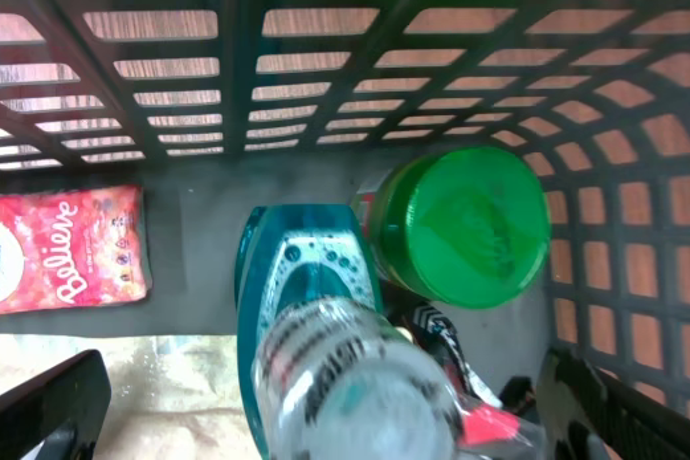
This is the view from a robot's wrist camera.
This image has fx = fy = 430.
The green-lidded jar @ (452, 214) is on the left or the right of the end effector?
right
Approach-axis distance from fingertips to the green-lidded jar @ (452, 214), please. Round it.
approximately 8 centimeters
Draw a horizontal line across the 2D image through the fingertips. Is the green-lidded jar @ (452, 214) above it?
yep
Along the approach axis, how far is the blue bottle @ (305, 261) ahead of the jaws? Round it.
approximately 2 centimeters
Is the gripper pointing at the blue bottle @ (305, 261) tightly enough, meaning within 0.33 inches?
nope
